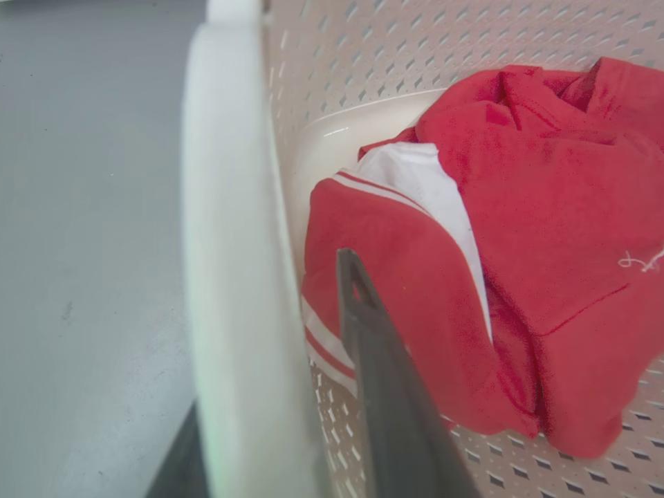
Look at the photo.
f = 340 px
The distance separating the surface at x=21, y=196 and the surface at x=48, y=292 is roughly 11.6 cm.
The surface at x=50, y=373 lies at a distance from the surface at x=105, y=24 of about 42.2 cm.
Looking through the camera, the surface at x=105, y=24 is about 39.0 cm away.
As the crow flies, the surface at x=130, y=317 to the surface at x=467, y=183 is 38.2 cm.
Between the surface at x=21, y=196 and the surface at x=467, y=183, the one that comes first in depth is the surface at x=467, y=183.
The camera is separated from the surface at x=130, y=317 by 38.4 cm.
